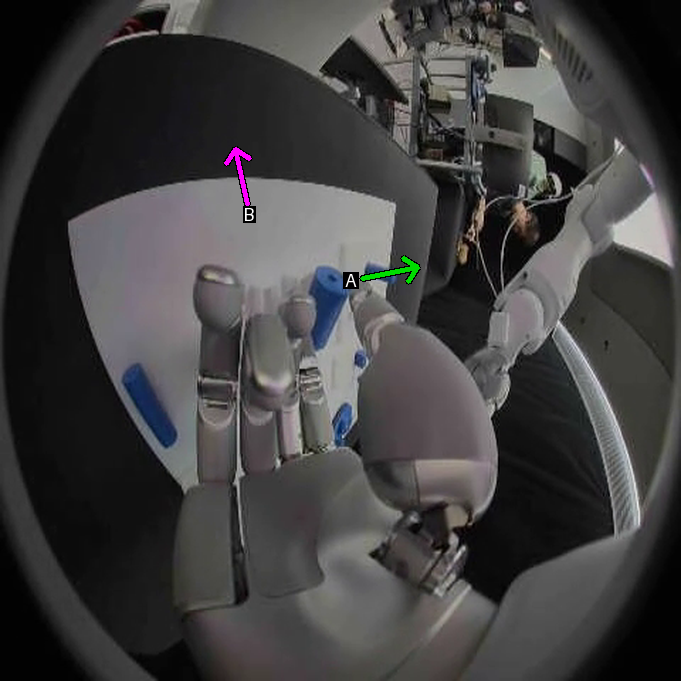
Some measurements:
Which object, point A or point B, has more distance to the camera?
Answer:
point A
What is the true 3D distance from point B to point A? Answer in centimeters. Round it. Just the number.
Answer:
56
